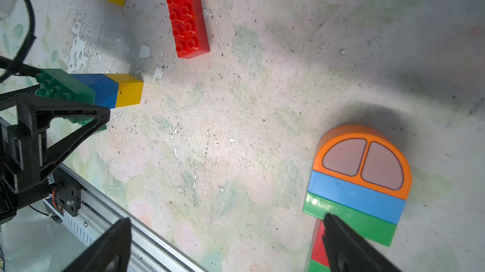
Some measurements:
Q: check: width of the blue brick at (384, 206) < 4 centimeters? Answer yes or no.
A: yes
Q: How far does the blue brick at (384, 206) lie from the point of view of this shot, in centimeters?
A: 15.1 centimeters
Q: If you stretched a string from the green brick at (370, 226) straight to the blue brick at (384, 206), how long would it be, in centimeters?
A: 1.9 centimeters
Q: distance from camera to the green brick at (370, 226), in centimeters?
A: 15.7 centimeters
